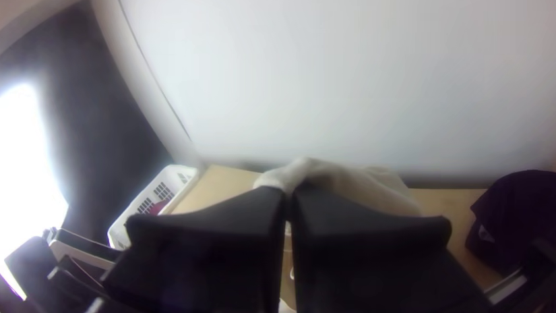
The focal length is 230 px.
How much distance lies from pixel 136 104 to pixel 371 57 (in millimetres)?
1707

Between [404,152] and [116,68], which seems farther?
[116,68]

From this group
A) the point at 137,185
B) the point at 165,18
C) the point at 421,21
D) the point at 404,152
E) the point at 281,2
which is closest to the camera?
the point at 421,21

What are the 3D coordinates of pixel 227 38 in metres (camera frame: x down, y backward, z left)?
(-0.370, -0.660, 0.167)

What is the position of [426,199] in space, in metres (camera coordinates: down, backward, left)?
(0.118, -0.479, -0.359)

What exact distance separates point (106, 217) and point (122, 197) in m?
0.217

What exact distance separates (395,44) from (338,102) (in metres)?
0.235

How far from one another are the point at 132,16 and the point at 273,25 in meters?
0.882

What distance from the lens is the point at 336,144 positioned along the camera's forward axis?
28.52 inches

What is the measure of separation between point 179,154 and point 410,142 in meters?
1.519

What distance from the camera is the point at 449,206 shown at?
42.7 centimetres

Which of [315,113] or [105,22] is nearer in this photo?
[315,113]

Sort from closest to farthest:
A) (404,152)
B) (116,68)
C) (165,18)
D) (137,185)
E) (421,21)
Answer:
(421,21)
(404,152)
(165,18)
(116,68)
(137,185)

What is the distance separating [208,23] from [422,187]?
2.926 ft

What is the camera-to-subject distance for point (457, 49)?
1.117 ft

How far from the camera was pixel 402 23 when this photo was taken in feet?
1.233

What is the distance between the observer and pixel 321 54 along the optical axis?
0.537m

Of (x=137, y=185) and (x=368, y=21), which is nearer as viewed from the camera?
(x=368, y=21)

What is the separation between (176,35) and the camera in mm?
777

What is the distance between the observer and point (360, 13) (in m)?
0.411

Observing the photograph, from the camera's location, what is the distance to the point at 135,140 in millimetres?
1560

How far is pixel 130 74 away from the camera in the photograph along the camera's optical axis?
128.5 centimetres

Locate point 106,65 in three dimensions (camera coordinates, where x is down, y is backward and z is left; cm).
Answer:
(-61.6, -127.4, 130.4)
